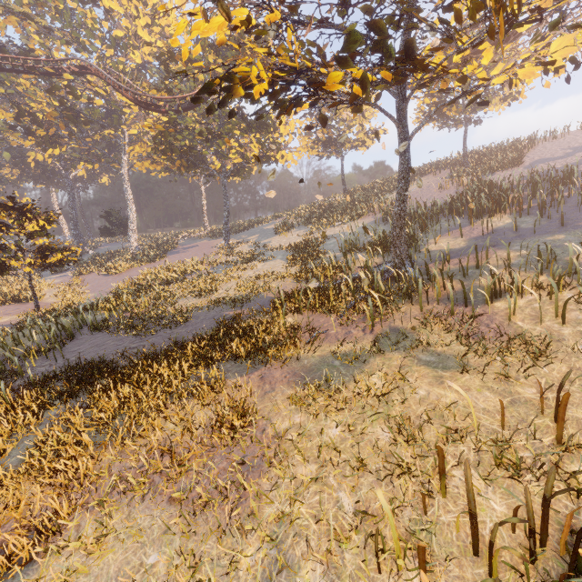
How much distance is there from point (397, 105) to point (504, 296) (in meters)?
6.62

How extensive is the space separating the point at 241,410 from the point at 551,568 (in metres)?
5.18

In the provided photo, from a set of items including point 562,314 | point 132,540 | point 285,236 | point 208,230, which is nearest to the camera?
point 132,540

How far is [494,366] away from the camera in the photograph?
611 centimetres

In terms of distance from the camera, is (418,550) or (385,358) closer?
(418,550)

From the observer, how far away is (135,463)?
224 inches

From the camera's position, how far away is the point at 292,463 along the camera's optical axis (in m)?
5.00

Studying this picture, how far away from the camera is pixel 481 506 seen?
3.80 meters

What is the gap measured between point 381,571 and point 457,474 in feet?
5.66

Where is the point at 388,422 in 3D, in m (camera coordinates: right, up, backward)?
(1.81, -2.43, -5.38)

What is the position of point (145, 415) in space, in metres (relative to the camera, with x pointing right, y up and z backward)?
(-3.52, -3.01, -7.06)

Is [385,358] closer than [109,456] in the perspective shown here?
No

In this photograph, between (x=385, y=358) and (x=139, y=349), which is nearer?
(x=385, y=358)

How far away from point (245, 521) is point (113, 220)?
4922cm

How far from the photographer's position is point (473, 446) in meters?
4.59

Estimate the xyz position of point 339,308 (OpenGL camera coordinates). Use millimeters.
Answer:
(1737, -633, -10391)

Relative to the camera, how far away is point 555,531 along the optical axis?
339 cm

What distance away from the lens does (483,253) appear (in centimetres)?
1155

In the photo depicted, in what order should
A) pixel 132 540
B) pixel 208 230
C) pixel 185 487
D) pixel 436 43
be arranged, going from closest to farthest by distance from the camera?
pixel 132 540 → pixel 185 487 → pixel 436 43 → pixel 208 230

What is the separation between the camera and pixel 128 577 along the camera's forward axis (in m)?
4.00

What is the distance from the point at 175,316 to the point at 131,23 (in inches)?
1653

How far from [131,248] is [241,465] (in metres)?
45.1

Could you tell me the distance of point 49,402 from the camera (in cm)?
806
